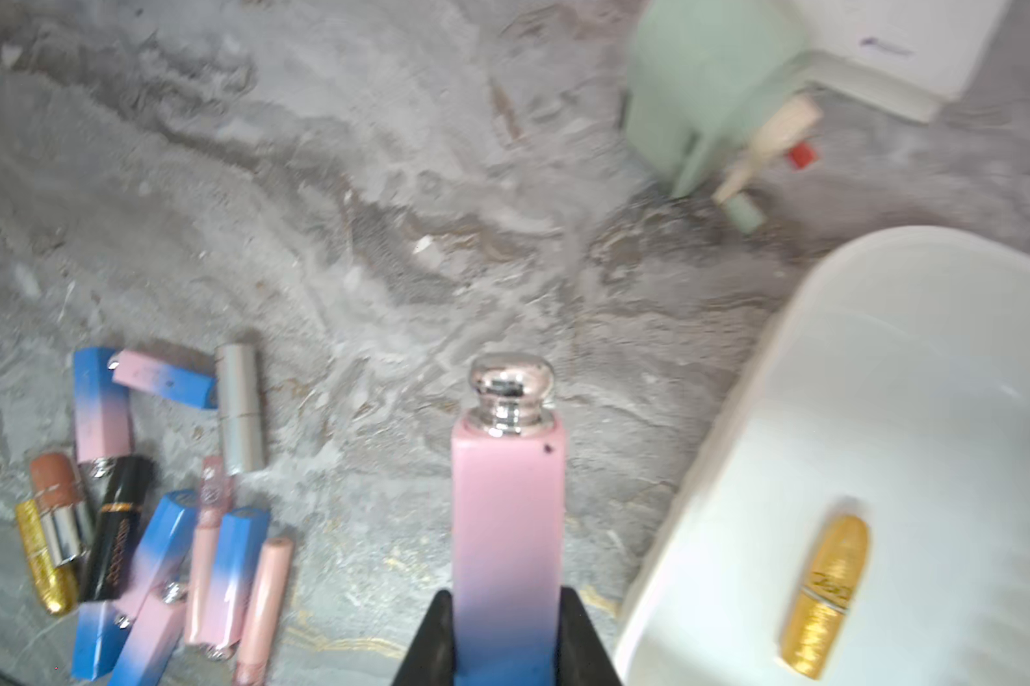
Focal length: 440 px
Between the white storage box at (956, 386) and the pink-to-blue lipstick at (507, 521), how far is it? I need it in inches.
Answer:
around 10.9 inches
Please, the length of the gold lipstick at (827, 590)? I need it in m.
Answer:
around 0.078 metres
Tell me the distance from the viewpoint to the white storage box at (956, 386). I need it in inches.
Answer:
around 8.9 inches
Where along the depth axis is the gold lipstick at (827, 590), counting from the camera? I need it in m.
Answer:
around 0.214 metres
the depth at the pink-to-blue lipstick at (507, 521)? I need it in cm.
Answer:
around 7.3 centimetres
